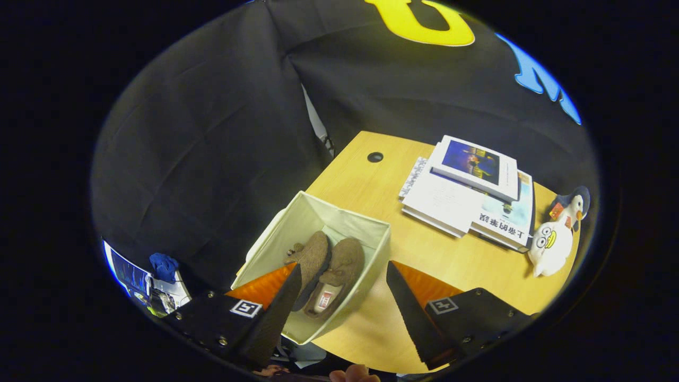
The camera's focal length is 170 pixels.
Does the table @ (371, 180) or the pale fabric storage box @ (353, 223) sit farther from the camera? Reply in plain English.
The more distant is the table.
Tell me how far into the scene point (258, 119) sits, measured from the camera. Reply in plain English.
Looks like 65.8 cm.
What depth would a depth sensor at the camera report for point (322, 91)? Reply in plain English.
That's 69.4 cm.
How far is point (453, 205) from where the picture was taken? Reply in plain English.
The depth is 33.4 cm.
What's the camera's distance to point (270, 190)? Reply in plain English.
That's 90.5 cm.
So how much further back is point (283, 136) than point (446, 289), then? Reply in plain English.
72.2 cm farther.
